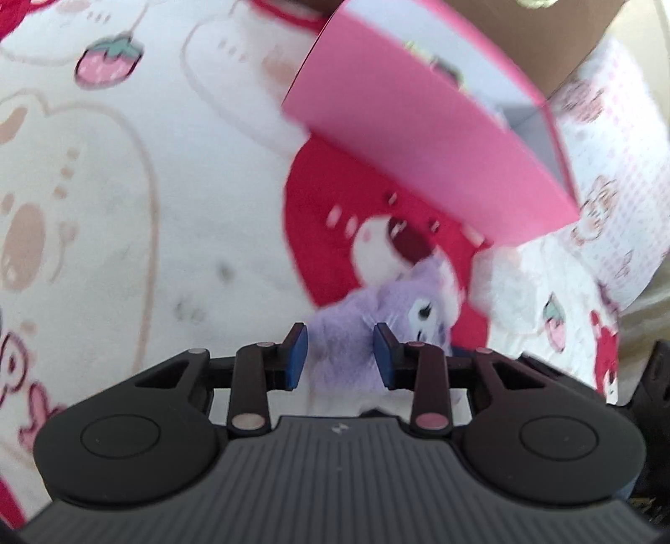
Operator: Pixel (351,421) or pixel (197,114), which one's closer?
Robot: pixel (351,421)
Operator: Range to pixel (213,229) in cm?
Robot: ~17.5 centimetres
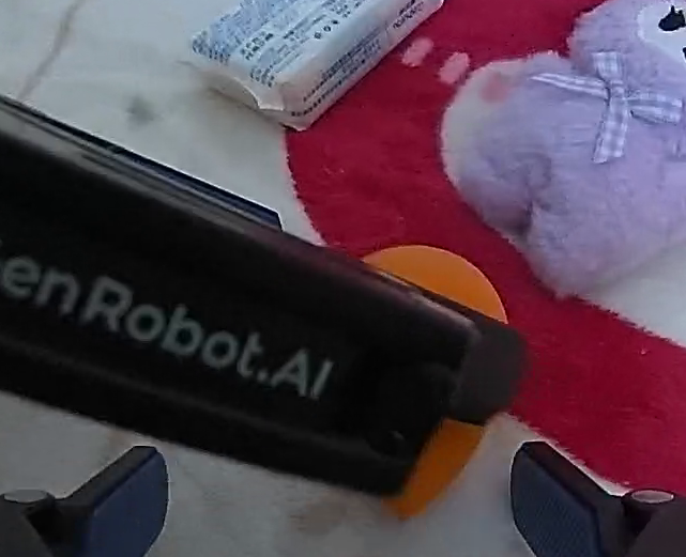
Operator: Pixel (445,500) or pixel (426,102), which one's closer?
Robot: pixel (445,500)
Operator: Range to pixel (85,72) in cm?
Robot: ~24.6 centimetres
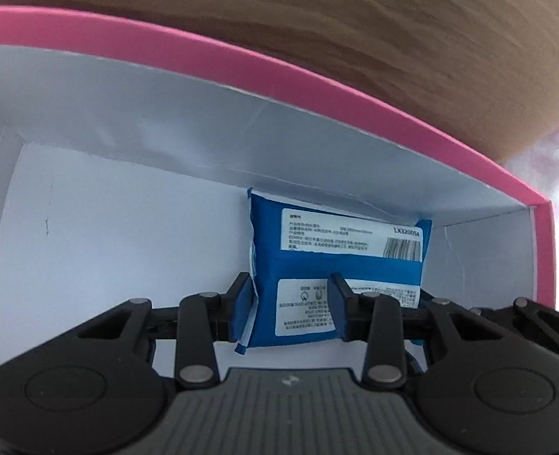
Operator: Pixel (200,371) or pixel (145,148), which one's closer?
Robot: pixel (200,371)
Operator: Range to pixel (55,139) in cm?
Robot: ~13.4 centimetres
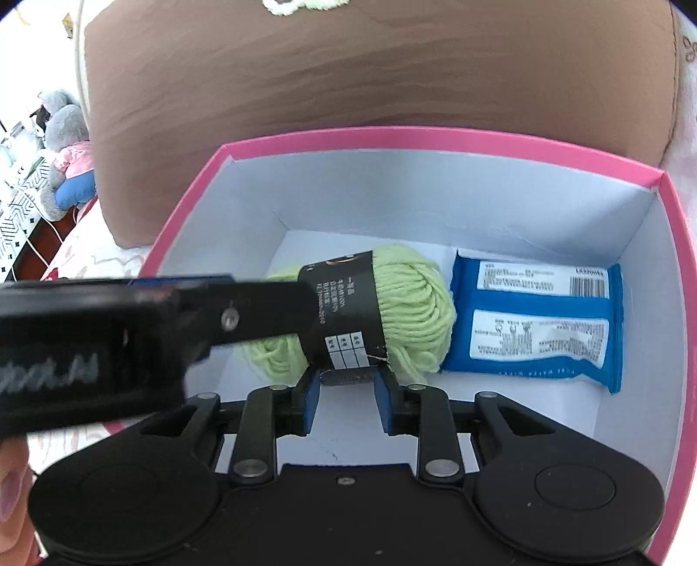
Operator: Pixel (185,104) or pixel (390,459), which one's closer?
Robot: pixel (390,459)
Operator: Range to pixel (495,163) in cm?
Robot: ~15.1 centimetres
